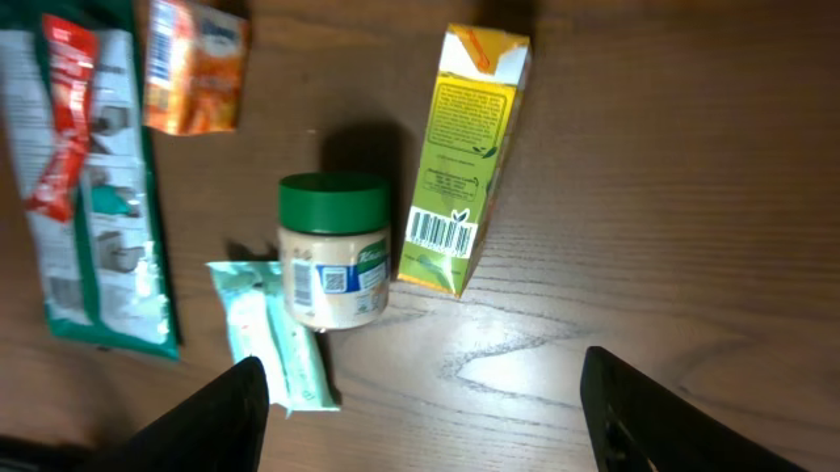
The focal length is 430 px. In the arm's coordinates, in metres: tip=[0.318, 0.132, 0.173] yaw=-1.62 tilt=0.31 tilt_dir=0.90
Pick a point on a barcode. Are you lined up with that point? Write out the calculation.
Barcode: pixel (444, 235)
Going straight down, the gripper lands at: (485, 234)
Error right in the image ≈ -0.018 m
Error up in the image ≈ 0.003 m
Image right, in the arm's axes = (cos(yaw), sin(yaw)) = (cos(-1.62), sin(-1.62)) = (-0.049, -0.999)
Image up, in the arm's axes = (-sin(yaw), cos(yaw)) = (0.999, -0.049)
Move = error right × image right + error up × image up = -0.018 × (-0.049, -0.999) + 0.003 × (0.999, -0.049) = (0.004, 0.018) m
Target = tip + move = (0.318, 0.132) + (0.004, 0.018) = (0.322, 0.150) m
Distance to move = √(0.004² + 0.018²) = 0.018 m
Lined up (within 0.02 m)? 0.018 < 0.02, so yes
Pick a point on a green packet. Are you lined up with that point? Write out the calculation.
Green packet: pixel (267, 334)
Going straight down, the gripper lands at: (485, 234)
Error right in the image ≈ -0.154 m
Error up in the image ≈ -0.091 m
Image right, in the arm's axes = (cos(yaw), sin(yaw)) = (cos(-1.62), sin(-1.62)) = (-0.049, -0.999)
Image up, in the arm's axes = (-sin(yaw), cos(yaw)) = (0.999, -0.049)
Move = error right × image right + error up × image up = -0.154 × (-0.049, -0.999) + (-0.091) × (0.999, -0.049) = (-0.083, 0.158) m
Target = tip + move = (0.318, 0.132) + (-0.083, 0.158) = (0.235, 0.290) m
Distance to move = √((-0.083)² + 0.158²) = 0.178 m
Lined up (within 0.02 m)? 0.178 ≥ 0.02, so no
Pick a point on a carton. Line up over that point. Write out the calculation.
Carton: pixel (486, 57)
Going straight down, the gripper lands at: (485, 234)
Error right in the image ≈ -0.001 m
Error up in the image ≈ 0.088 m
Image right, in the arm's axes = (cos(yaw), sin(yaw)) = (cos(-1.62), sin(-1.62)) = (-0.049, -0.999)
Image up, in the arm's axes = (-sin(yaw), cos(yaw)) = (0.999, -0.049)
Move = error right × image right + error up × image up = -0.001 × (-0.049, -0.999) + 0.088 × (0.999, -0.049) = (0.088, -0.003) m
Target = tip + move = (0.318, 0.132) + (0.088, -0.003) = (0.406, 0.129) m
Distance to move = √(0.088² + (-0.003)²) = 0.088 m
Lined up before the move (within 0.02 m)? 0.088 ≥ 0.02, so no
